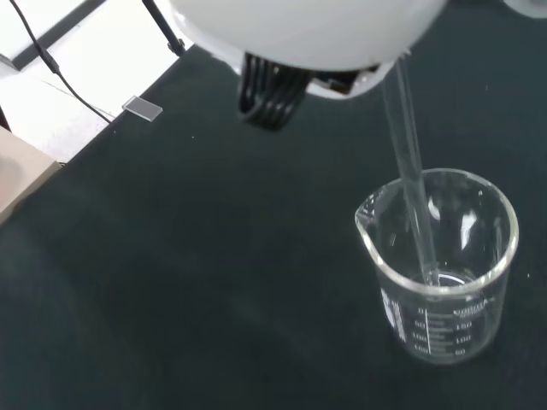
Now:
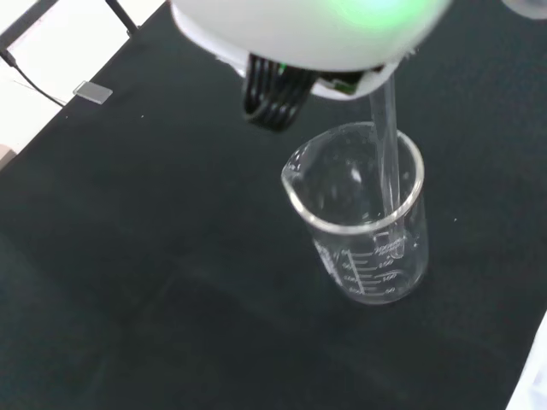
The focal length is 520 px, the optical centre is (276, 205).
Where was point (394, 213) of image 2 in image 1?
[482, 277]
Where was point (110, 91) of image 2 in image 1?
[160, 109]
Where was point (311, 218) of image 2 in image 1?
[390, 272]
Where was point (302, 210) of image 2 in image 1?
[379, 262]
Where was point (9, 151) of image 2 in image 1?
[53, 163]
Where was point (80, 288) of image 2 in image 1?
[120, 314]
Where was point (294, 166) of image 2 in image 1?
[368, 211]
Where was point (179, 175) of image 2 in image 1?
[228, 202]
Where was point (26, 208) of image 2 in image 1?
[67, 224]
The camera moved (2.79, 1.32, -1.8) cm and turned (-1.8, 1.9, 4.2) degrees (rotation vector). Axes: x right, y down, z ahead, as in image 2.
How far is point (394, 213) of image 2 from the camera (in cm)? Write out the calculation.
Same point in image 1: (482, 277)
Lens distortion: small
Without the rotation = (482, 277) rotated by (1.8, -1.9, -4.2) degrees = (466, 245)
Disparity in x = 466 - 394 = 72 px
Pixels from centre = 466 - 276 = 190 px
Depth = (focal length * move right - pixels from centre * move ahead) / disparity = (520 * 2.79 - 190 * (-1.8)) / 72 = (1450.8 - (-342)) / 72 = 1792.8 / 72 = 24.9 cm
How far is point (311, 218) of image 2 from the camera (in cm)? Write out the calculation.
Same point in image 1: (390, 272)
Lens distortion: small
Without the rotation = (390, 272) rotated by (1.8, -1.9, -4.2) degrees = (376, 247)
Disparity in x = 376 - 311 = 65 px
Pixels from centre = 376 - 276 = 100 px
Depth = (focal length * move right - pixels from centre * move ahead) / disparity = (520 * 2.79 - 100 * (-1.8)) / 65 = (1450.8 - (-180)) / 65 = 1630.8 / 65 = 25.1 cm
